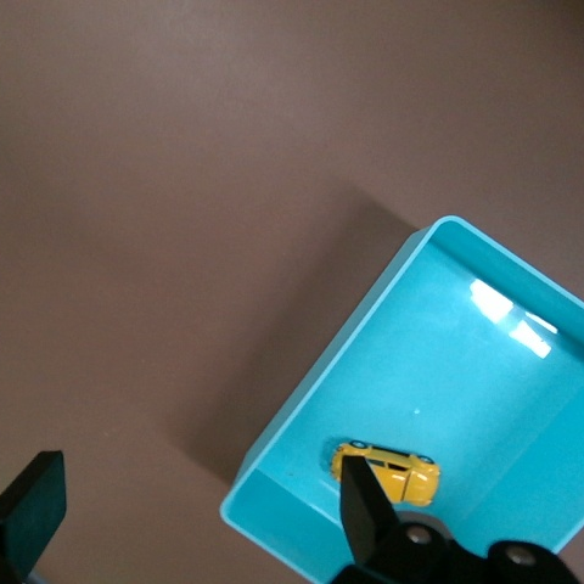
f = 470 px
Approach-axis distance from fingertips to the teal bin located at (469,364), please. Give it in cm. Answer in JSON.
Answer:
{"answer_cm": 29.5}
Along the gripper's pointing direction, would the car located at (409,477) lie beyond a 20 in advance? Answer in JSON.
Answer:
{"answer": false}
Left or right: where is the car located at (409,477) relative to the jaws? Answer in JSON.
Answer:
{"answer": "right"}
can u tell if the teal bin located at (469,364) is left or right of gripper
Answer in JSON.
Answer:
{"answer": "right"}
